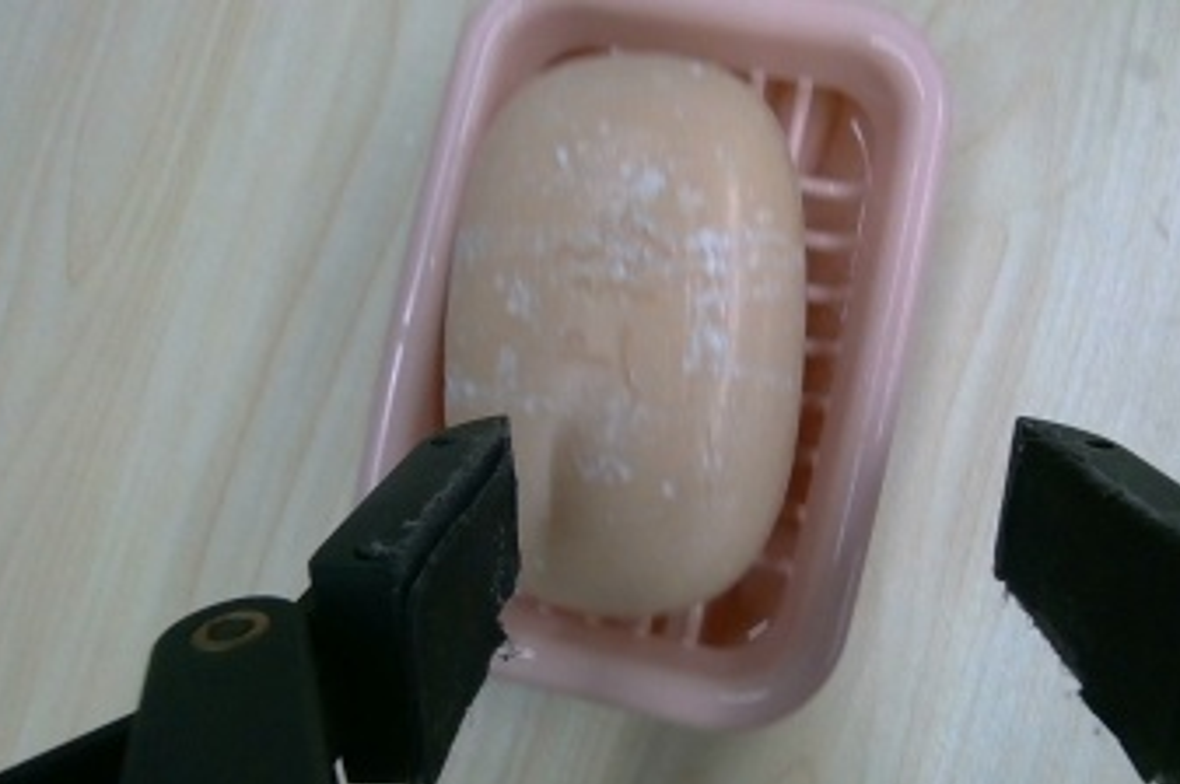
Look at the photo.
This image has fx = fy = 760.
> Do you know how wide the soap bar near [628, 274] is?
Close to 5.5 cm.
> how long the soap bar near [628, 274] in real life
Roughly 8.8 cm at its longest.
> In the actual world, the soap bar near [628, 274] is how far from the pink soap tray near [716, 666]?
~6.4 cm
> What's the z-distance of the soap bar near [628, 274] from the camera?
Estimated at 11.2 cm.
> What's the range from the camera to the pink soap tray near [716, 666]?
Its depth is about 12.5 cm.
